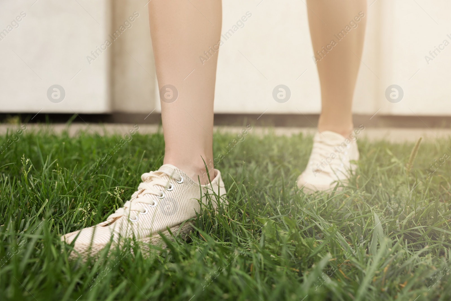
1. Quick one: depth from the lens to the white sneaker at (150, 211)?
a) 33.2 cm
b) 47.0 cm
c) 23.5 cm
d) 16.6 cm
b
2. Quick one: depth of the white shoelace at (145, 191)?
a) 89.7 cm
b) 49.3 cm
b
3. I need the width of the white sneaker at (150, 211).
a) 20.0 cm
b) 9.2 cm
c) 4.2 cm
b
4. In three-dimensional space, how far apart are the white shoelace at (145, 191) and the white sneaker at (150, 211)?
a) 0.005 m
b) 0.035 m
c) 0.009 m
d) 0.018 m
b
